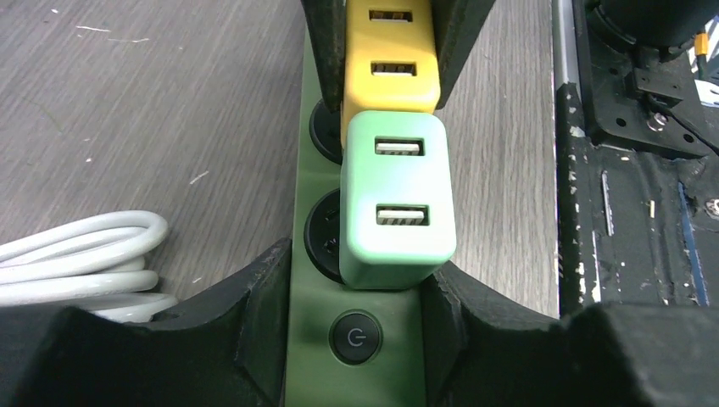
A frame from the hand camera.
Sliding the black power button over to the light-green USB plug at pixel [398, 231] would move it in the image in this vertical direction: up.
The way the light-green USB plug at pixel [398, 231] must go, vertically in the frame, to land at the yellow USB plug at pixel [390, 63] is up.
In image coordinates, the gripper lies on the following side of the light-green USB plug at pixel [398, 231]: left.
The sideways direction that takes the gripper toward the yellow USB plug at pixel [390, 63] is right.
